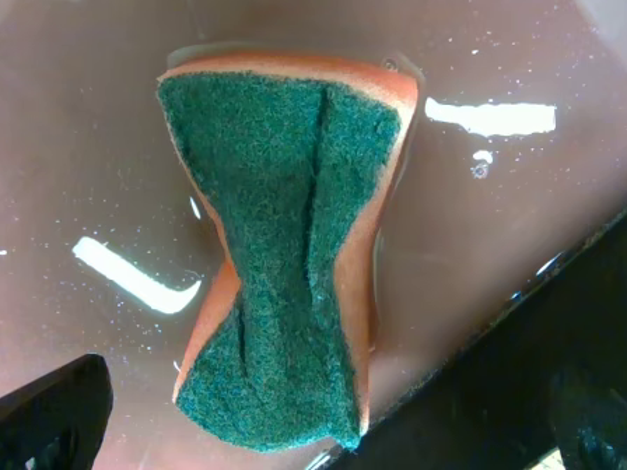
In the wrist camera's image, what's the vertical gap between the green-topped orange sponge seen at x=282, y=248 and the gripper's pointing direction (centimeters)?
Offset is 2.4 cm up.
Lateral shift needed to align the end effector with the green-topped orange sponge seen at x=282, y=248 (centimeters)?
About 1.0 cm left.
Along the gripper's pointing direction, how far is the fingertip plane from the green-topped orange sponge seen at x=282, y=248 (centimeters)?
Around 1.3 cm to go.
